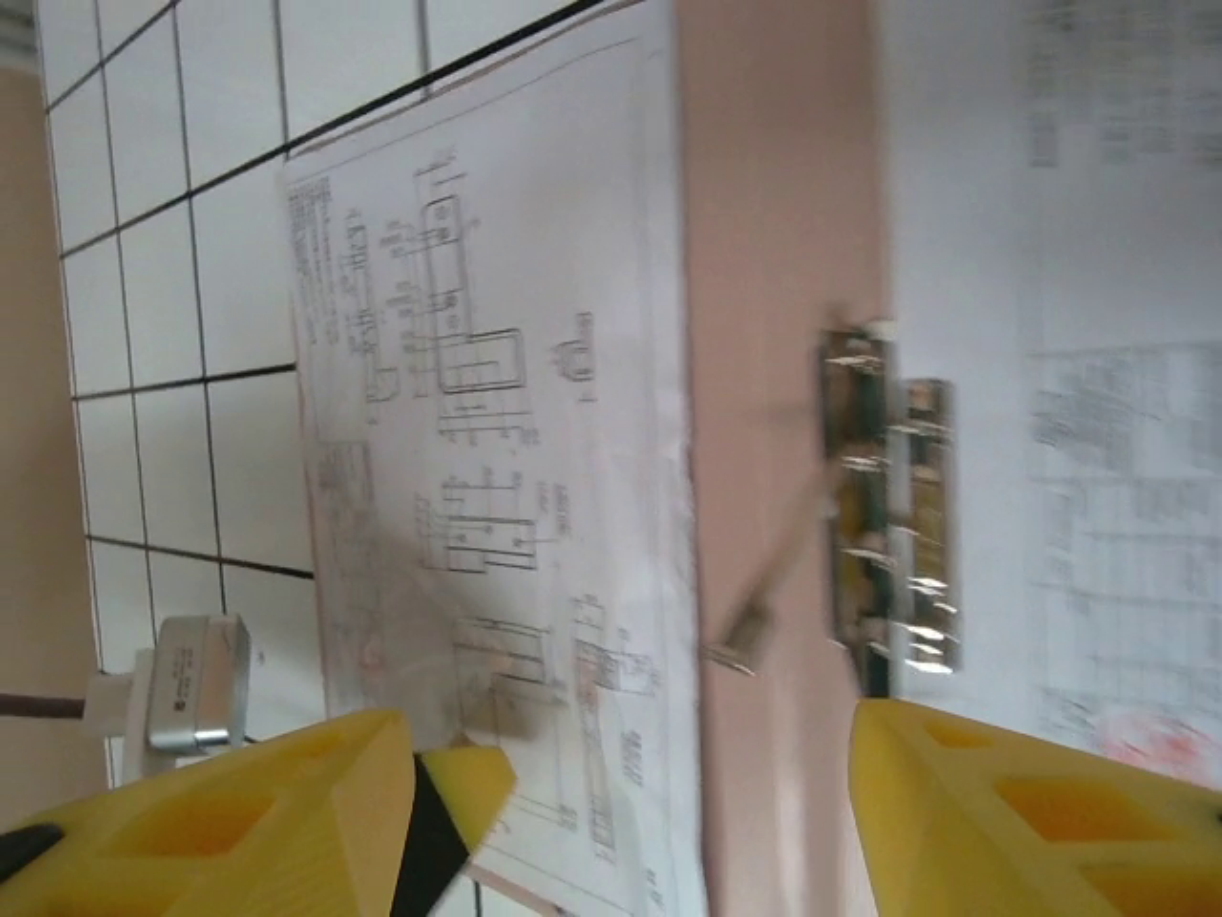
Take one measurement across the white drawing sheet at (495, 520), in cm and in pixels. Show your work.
Physical size ≈ 29.7 cm
Endpoints: (478, 74), (509, 878)
Size in pixels = √((509 − 478)² + (878 − 74)²) = 805 px
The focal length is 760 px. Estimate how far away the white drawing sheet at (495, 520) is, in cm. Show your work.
Depth = focal length × physical size ÷ size in pixels = 760 × 29.7 ÷ 805 = 28.0 cm
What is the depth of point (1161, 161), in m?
0.150
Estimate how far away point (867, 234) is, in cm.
18.7
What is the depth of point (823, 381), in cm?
19.7
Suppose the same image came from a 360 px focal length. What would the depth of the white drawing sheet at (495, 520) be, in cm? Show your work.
Depth = focal length × physical size ÷ size in pixels = 360 × 29.7 ÷ 805 = 13.3 cm
